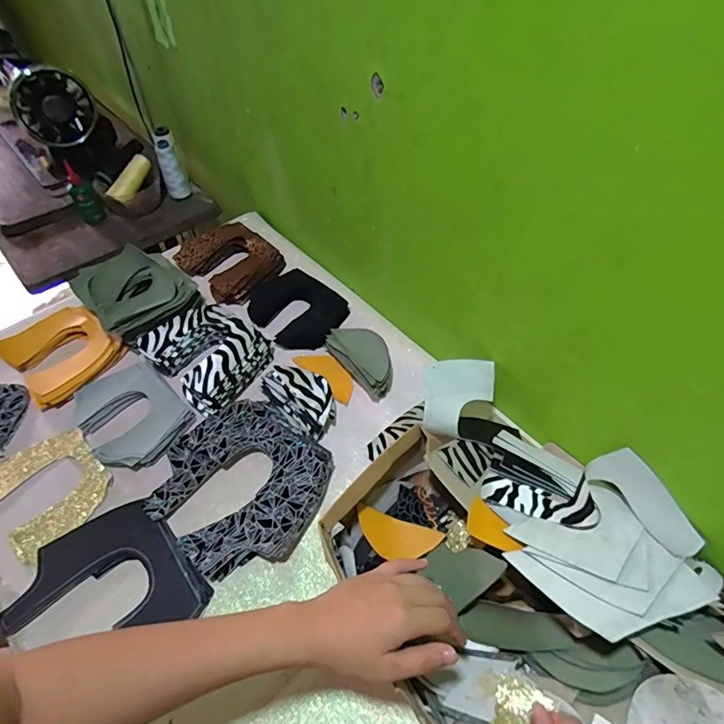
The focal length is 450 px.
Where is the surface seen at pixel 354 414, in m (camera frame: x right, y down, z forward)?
(-0.011, 0.074, 0.633)

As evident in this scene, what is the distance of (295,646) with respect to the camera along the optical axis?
33.4 cm

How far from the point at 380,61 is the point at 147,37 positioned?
644mm

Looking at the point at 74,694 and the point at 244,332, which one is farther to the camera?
the point at 244,332

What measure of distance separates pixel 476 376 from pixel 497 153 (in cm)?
25.2

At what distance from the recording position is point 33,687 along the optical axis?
283mm

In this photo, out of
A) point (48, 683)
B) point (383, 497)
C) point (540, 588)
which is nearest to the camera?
point (48, 683)

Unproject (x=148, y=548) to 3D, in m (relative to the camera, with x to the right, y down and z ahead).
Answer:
(-0.253, 0.220, 0.534)

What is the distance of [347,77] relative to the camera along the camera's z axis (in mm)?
520

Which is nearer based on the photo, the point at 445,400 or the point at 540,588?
the point at 540,588

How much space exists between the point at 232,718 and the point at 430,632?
23.2 cm

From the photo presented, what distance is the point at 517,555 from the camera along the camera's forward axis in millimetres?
420

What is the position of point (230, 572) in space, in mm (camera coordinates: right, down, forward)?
(-146, 235, 504)

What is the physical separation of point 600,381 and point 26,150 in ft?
4.100

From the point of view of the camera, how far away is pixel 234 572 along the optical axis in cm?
50.8

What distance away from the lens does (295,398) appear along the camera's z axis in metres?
0.609

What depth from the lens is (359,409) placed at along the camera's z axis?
0.638 m

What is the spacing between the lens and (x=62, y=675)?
291 mm

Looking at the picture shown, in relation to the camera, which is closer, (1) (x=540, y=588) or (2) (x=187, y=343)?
(1) (x=540, y=588)

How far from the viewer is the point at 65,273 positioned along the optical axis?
819mm

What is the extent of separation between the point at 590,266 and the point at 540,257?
0.049 meters

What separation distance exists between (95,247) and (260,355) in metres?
0.445

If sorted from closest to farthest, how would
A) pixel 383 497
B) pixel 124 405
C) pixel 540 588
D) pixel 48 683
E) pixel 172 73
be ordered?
pixel 48 683 → pixel 540 588 → pixel 383 497 → pixel 124 405 → pixel 172 73
